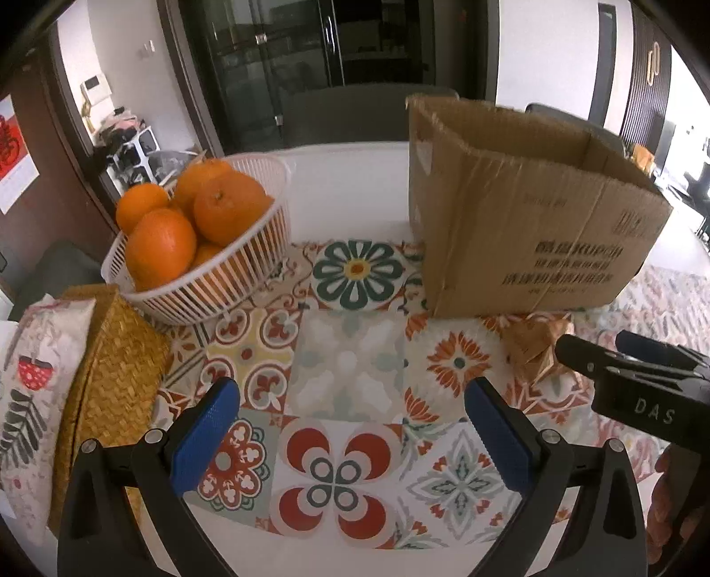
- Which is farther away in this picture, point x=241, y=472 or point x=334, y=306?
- point x=334, y=306
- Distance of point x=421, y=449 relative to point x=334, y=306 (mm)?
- about 149 millimeters
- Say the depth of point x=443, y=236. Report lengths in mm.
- about 167 millimeters
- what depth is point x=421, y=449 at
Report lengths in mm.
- about 174 millimeters
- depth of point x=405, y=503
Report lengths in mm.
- about 152 millimeters
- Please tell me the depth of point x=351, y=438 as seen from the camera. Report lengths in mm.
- about 186 millimeters
